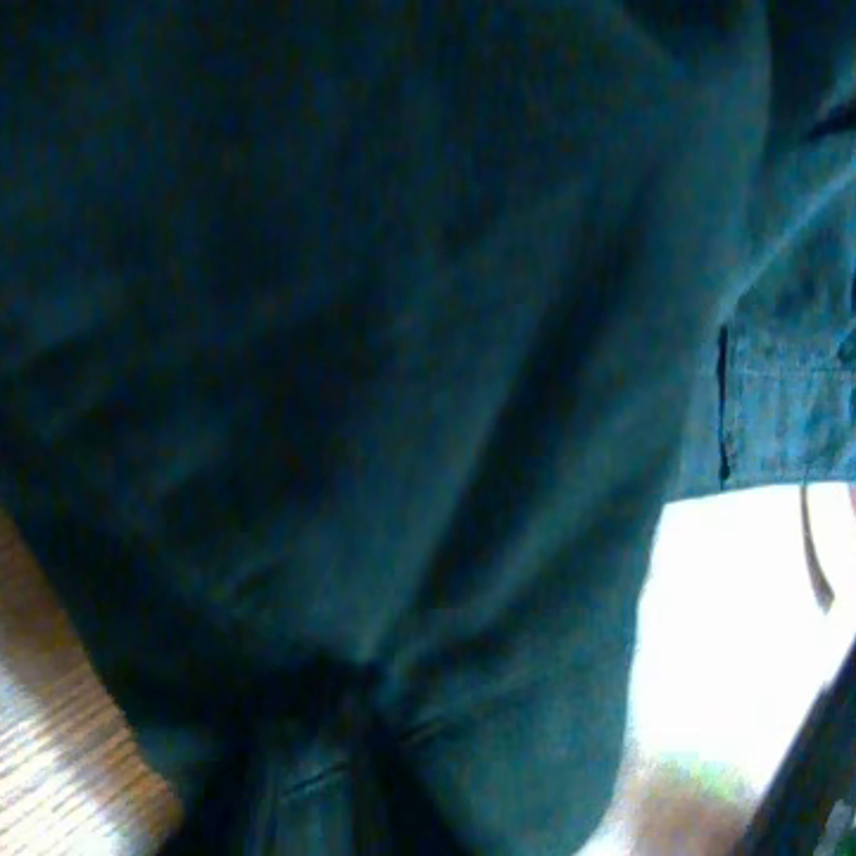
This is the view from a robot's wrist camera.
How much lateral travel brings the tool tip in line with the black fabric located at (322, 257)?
0.1 cm right.
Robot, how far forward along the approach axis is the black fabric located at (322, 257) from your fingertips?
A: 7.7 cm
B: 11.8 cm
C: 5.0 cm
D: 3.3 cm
C
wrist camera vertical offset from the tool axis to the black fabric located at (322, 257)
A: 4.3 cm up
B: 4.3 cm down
A
